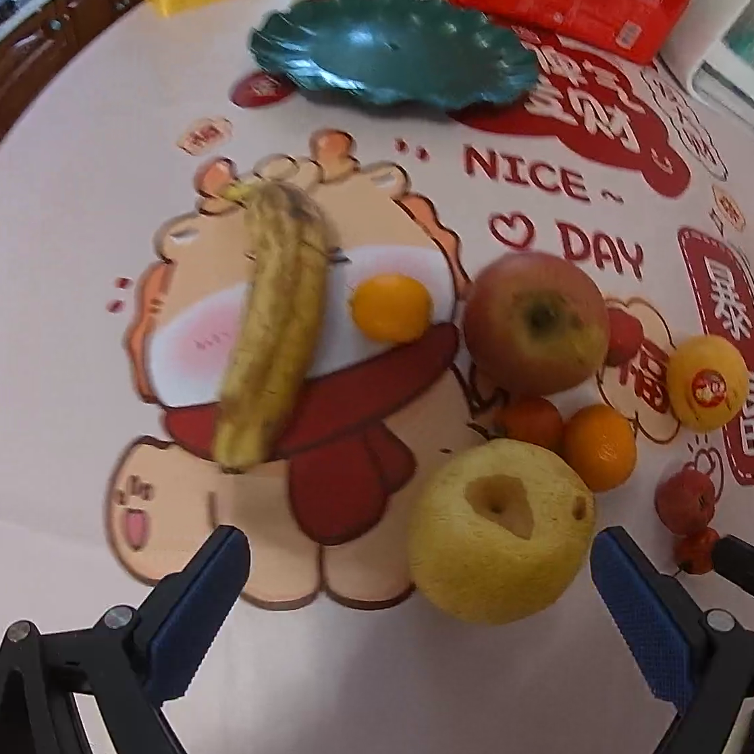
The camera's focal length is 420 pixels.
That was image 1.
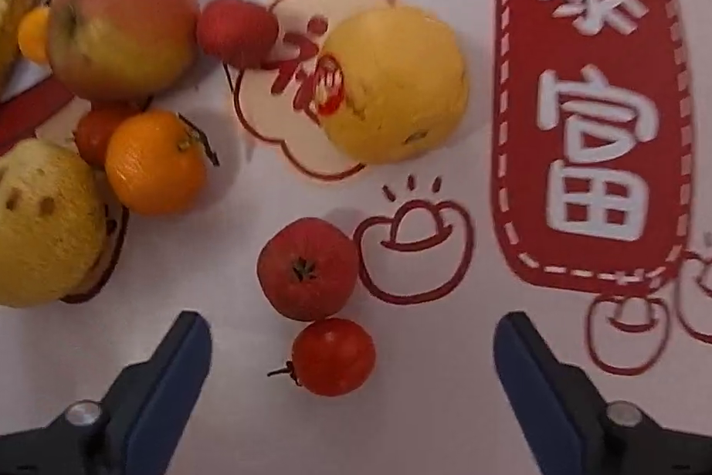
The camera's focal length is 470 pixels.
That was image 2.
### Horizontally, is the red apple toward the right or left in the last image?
Left.

